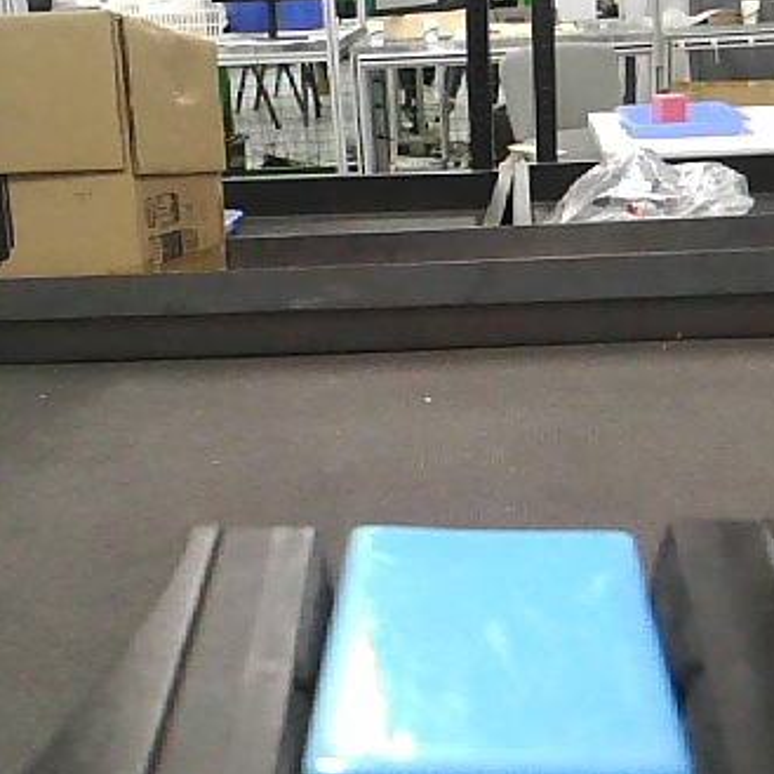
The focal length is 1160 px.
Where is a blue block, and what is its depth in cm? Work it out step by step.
Location: (492, 676)
Endpoints: (314, 711), (678, 711)
Apparent size = 678 - 314 = 364 px
True size ≈ 2.6 cm
Distance = focal length * true size / apparent size = 1160 * 2.6 / 364 = 8.3 cm
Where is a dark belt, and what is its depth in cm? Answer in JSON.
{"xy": [17, 452], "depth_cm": 83.6}
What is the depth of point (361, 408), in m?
0.881
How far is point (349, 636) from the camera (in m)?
0.091
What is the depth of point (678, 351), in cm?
96.2
